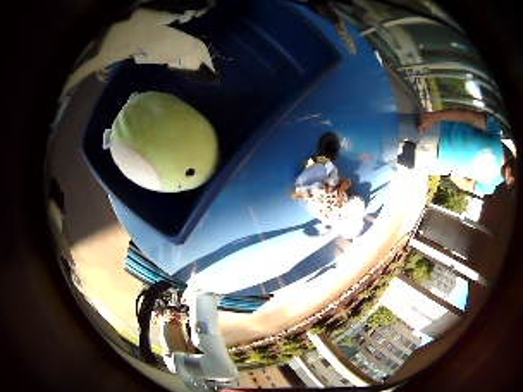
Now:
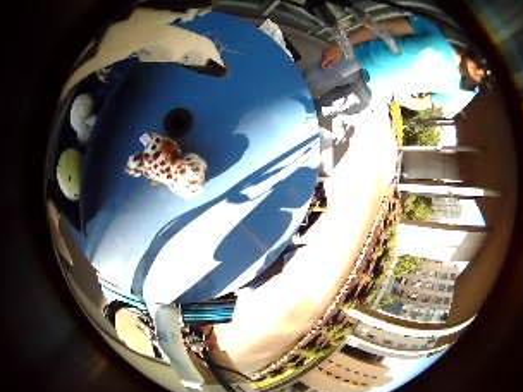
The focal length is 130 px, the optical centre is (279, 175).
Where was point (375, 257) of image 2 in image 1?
[361, 297]
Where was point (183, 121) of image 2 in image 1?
[332, 148]
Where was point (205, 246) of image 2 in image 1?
[295, 256]
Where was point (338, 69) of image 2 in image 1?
[423, 136]
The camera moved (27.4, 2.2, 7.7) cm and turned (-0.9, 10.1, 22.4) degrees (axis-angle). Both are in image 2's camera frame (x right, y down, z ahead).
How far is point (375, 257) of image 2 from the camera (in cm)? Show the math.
Match in image 1: (361, 297)
Lens distortion: too large to triangulate
Estimated depth ≈ 365.8 cm
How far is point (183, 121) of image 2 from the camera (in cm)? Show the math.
Match in image 1: (332, 148)
Lens distortion: too large to triangulate
Estimated depth ≈ 25.0 cm
